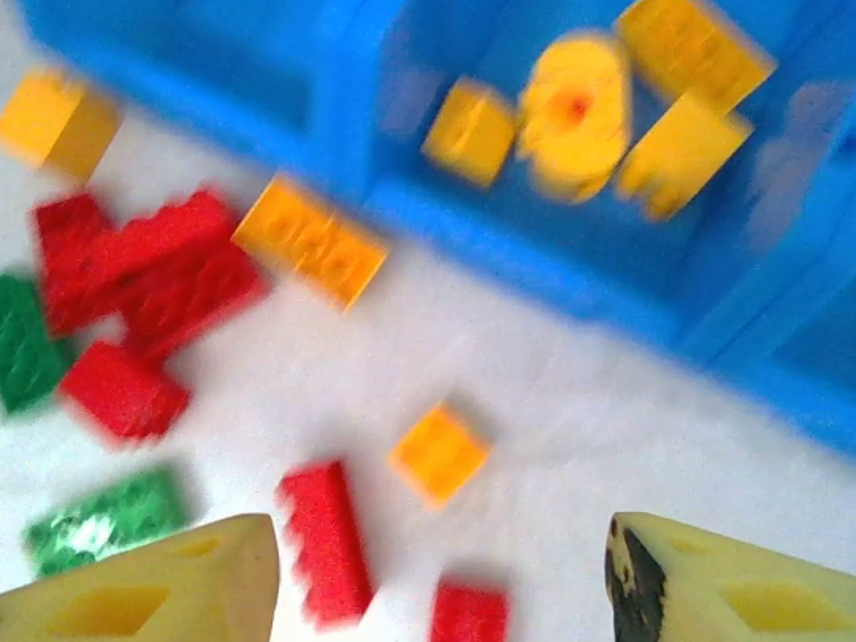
1. Which direction on screen, down or up, brings the green lego at [27, 363] to the red lego at [322, 522]?
Down
2. Which sideways move, left or right, gets the gripper away from the green lego at [27, 363]?
Right
3. Considering only the image's vertical axis, to reach the red lego at [322, 522], which way does the blue bin at [847, 15] need to move?
Down
4. The blue bin at [847, 15] is fixed in place; which horizontal direction should the green lego at [27, 363] be shifted to reach it?
Right
5. Say left or right: where is the gripper relative to the red lego at [322, 522] in the picture?
Right
